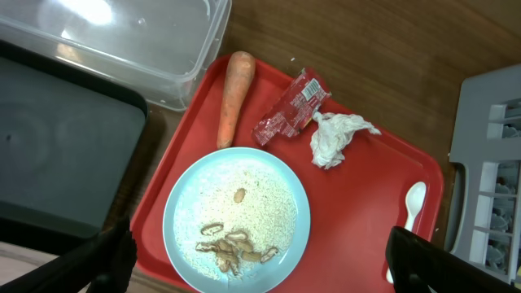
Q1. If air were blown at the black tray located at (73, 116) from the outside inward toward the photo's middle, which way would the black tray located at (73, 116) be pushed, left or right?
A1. Right.

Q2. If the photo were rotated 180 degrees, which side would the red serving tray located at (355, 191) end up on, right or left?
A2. Left.

